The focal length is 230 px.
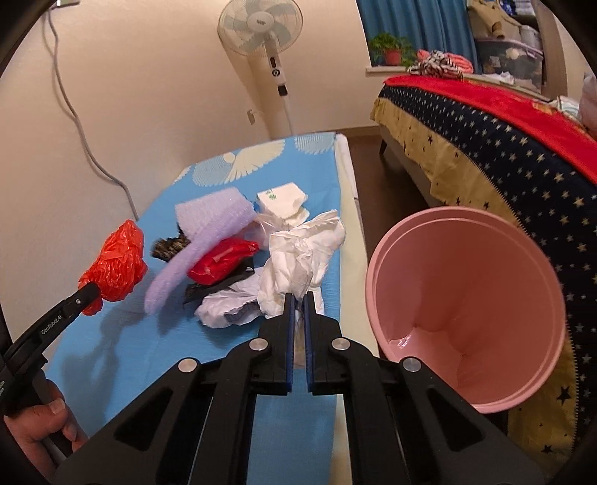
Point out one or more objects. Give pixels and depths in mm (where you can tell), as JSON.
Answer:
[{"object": "star-patterned bed", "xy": [485, 149]}, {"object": "standing fan", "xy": [261, 25]}, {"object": "red packet", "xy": [219, 259], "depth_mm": 191}, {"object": "pink bin", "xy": [485, 276], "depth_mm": 258}, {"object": "purple bubble sheet", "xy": [208, 231]}, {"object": "folded napkin pack", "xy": [281, 196], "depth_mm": 314}]

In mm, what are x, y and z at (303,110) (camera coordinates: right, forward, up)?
(36, 1347, 901)

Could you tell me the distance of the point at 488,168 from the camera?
0.255 m

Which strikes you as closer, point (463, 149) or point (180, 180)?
point (463, 149)

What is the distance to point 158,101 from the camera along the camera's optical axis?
48.3cm

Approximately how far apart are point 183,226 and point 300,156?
0.963ft

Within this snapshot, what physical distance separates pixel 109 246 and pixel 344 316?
0.256m

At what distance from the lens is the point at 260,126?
1.346 meters

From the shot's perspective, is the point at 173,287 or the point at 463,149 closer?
the point at 173,287

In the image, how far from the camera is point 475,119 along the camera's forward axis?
0.259 metres

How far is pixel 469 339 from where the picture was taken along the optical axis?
0.303 m

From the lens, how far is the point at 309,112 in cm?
136.0

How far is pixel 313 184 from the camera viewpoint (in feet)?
1.157

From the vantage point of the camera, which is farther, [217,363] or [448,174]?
[448,174]

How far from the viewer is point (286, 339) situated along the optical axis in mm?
84

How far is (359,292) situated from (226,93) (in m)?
1.129

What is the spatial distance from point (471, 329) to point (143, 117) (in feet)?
2.891

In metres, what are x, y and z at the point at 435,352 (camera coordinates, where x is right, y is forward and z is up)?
(0.266, 0.351, -0.208)
